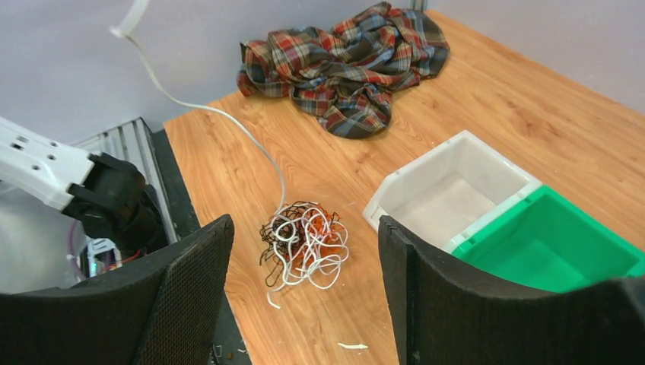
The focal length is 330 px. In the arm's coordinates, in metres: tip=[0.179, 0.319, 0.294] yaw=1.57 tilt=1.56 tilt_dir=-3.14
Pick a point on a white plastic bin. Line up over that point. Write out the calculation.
White plastic bin: at (460, 185)
Spot straight below the gripper: (340, 357)
Offset right in the picture ≈ 0.188 m
Offset up in the picture ≈ 0.225 m
Picture right, in the arm's axes = (cos(yaw), sin(yaw)) = (cos(1.57), sin(1.57)) = (0.001, 1.000)
Picture up, in the arm's axes = (-sin(yaw), cos(yaw)) = (-1.000, 0.001)
Move = offset right × picture right + offset up × picture up = 0.188 × (0.001, 1.000) + 0.225 × (-1.000, 0.001) = (-0.225, 0.188) m
New position = tip + move = (0.179, 0.319) + (-0.225, 0.188) = (-0.046, 0.507) m
Length of the move = √((-0.225)² + 0.188²) = 0.293 m
Lined up before moving (within 0.02 m)? 0.293 ≥ 0.02, so no
